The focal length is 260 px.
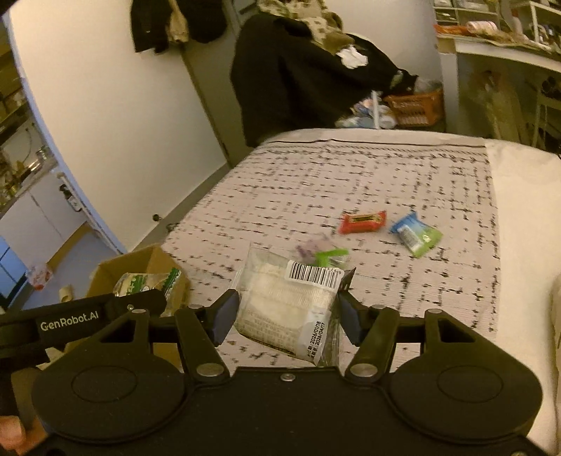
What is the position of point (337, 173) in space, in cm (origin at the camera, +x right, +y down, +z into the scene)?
(9.4, -11.2, 48.7)

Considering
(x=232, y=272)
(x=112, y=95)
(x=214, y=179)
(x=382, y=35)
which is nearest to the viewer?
(x=232, y=272)

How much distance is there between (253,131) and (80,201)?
47.22 inches

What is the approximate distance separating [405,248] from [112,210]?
4.525ft

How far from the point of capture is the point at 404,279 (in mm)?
278

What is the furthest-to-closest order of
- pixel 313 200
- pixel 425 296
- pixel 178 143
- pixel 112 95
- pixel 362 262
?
pixel 178 143 > pixel 112 95 > pixel 313 200 > pixel 362 262 > pixel 425 296

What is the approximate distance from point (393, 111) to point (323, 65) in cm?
22.3

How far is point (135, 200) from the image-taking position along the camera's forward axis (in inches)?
49.79

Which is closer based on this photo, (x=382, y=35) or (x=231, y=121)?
(x=382, y=35)

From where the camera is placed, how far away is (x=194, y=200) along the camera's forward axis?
156.2 centimetres

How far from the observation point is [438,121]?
0.562m

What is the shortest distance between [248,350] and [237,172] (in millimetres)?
437

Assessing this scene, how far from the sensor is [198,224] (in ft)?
1.695

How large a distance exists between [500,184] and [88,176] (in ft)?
5.006

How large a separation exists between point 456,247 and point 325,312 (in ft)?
0.815

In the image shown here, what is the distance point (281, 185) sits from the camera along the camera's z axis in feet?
1.697

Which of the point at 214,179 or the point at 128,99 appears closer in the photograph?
the point at 128,99

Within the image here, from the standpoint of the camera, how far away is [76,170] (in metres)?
0.952

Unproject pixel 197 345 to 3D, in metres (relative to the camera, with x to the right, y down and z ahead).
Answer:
(-0.025, 0.032, 0.066)

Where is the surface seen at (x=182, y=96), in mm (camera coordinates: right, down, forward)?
(-638, -820, 1358)

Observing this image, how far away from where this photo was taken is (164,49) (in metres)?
1.104

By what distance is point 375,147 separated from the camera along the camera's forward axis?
51.3 centimetres

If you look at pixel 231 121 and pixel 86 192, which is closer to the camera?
pixel 86 192
